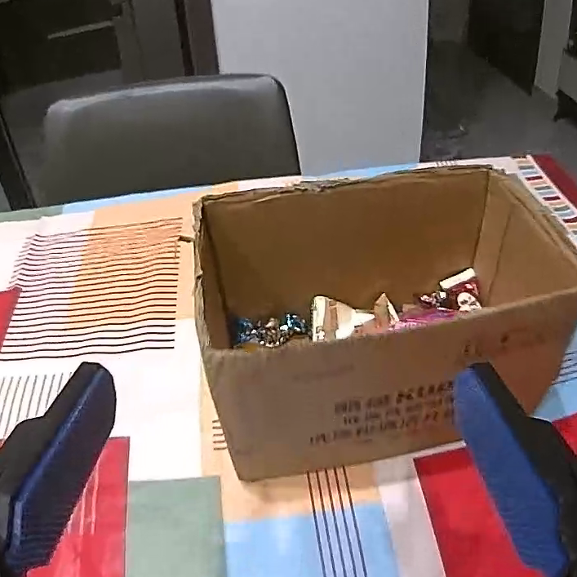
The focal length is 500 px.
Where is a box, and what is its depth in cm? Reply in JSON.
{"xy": [297, 407], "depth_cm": 27.2}
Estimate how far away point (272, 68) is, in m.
1.33
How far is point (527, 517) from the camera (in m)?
0.08
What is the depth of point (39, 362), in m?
0.43
